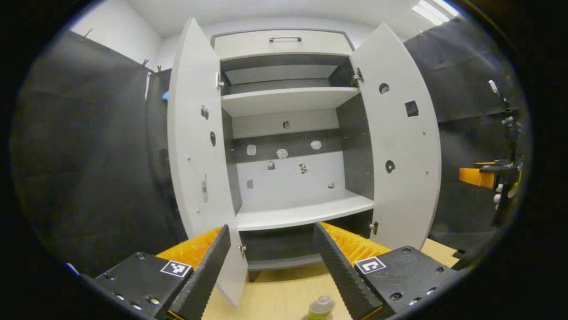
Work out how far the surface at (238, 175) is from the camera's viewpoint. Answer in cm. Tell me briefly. The surface at (238, 175) has a depth from the camera of 73.7 cm.
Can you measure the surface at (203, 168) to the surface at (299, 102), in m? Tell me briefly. distance from the surface at (203, 168) to the surface at (299, 102) is roughly 0.488 m
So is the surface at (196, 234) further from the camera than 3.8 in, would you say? yes
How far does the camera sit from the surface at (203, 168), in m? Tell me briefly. The range from the camera to the surface at (203, 168) is 0.296 m.
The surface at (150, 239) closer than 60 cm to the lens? no
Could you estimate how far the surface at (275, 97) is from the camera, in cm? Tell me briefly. The surface at (275, 97) has a depth from the camera of 54.8 cm.
